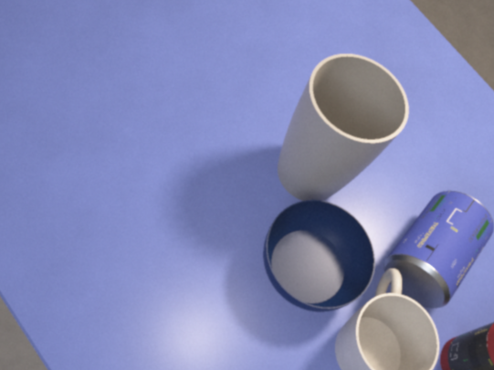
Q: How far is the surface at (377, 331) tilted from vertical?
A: 90 deg
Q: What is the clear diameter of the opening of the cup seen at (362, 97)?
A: 89 millimeters
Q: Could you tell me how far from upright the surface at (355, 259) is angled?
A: 29 deg
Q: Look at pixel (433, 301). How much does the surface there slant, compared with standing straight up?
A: 0 deg
